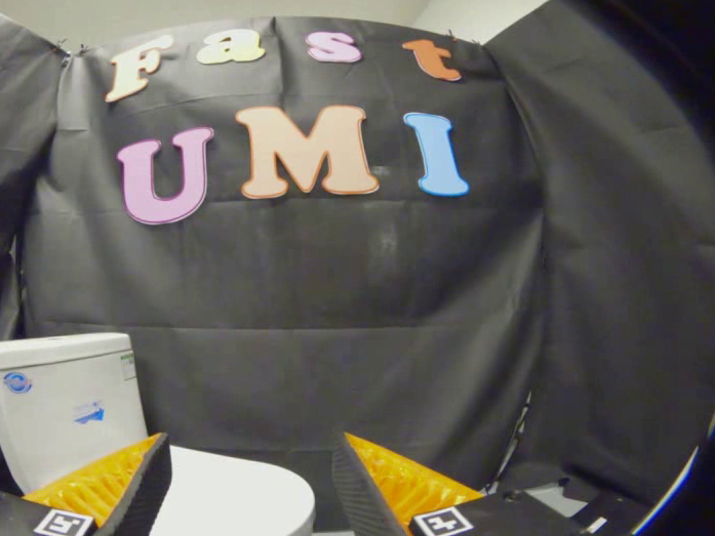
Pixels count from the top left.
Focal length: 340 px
estimated depth of the spot at pixel x=311, y=458: 74 cm
relative depth the spot at pixel x=187, y=308 wrt the spot at pixel x=96, y=451: 36 cm
distance from camera to the spot at pixel x=444, y=378: 82 cm
